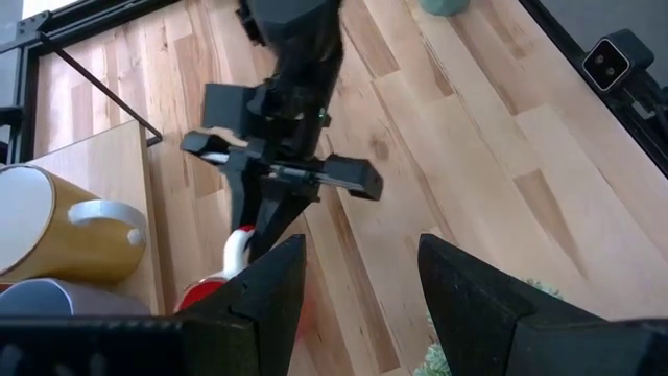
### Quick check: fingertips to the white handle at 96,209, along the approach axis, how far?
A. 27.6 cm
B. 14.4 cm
B

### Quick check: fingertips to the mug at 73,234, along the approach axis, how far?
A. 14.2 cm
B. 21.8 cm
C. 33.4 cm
A

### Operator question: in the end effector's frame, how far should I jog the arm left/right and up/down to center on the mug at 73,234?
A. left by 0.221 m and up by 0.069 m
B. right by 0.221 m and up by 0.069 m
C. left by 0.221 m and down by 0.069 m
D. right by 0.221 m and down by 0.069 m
C

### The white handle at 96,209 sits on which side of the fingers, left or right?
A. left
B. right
A

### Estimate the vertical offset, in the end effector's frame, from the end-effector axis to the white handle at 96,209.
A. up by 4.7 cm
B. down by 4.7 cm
B

